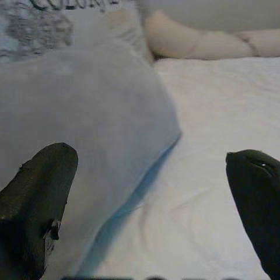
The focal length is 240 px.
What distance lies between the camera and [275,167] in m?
0.08

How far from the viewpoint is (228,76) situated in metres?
0.86

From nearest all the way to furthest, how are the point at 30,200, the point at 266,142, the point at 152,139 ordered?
the point at 30,200
the point at 152,139
the point at 266,142

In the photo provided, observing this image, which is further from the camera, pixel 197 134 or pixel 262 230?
pixel 197 134

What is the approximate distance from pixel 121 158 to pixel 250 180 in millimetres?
248

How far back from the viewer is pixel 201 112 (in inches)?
24.60

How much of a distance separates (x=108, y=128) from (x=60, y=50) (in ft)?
0.63

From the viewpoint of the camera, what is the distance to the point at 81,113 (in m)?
0.28

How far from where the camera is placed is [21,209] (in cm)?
6.0

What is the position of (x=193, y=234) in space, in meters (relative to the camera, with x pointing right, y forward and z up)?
(0.070, 0.318, -0.125)

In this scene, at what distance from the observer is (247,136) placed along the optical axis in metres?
0.52

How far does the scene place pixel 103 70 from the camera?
1.116ft

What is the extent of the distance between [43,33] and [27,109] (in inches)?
7.81

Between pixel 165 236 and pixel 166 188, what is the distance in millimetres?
88

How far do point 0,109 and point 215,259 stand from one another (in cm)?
28.9

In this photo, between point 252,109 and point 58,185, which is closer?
point 58,185

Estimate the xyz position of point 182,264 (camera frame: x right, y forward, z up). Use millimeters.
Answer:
(50, 287, -148)

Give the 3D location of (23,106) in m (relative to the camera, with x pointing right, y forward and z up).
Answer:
(-0.119, 0.242, 0.034)

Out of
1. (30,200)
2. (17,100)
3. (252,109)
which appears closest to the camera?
(30,200)

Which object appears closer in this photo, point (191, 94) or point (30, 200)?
point (30, 200)

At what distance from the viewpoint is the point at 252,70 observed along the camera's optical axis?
2.948ft

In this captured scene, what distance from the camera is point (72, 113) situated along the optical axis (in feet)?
0.89

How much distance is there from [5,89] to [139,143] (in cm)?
19.0
